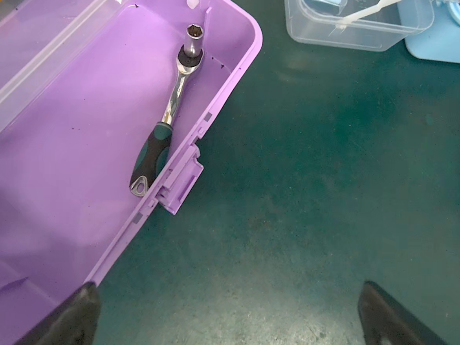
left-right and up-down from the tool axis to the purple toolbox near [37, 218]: 158 millimetres to the left / 54 millimetres down
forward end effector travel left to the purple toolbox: 108 millimetres
